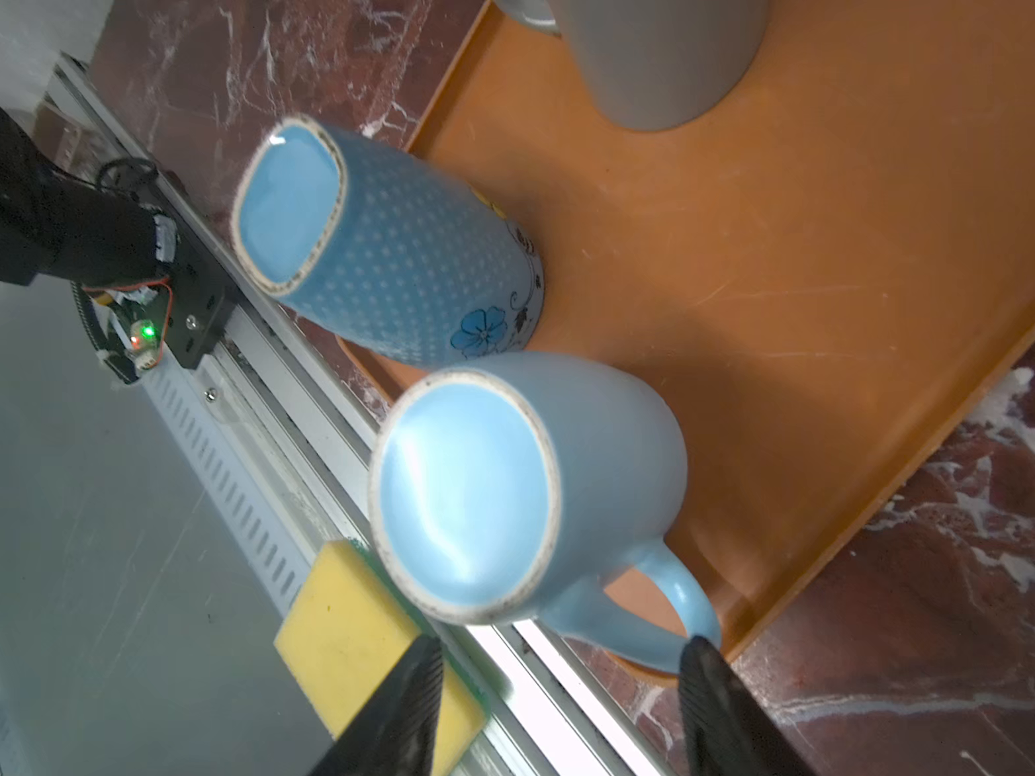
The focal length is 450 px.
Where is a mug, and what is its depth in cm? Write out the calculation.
Pixel: (374, 243)
Endpoints: (346, 337), (431, 167)
Apparent size = sqrt((431 - 346)^2 + (337 - 167)^2) = 190 px
Physical size ≈ 6.5 cm
Distance = focal length * physical size / apparent size = 450 * 6.5 / 190 = 15.4 cm
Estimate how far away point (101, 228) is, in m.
0.299
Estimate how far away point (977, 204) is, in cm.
15.5
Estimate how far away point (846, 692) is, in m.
0.163
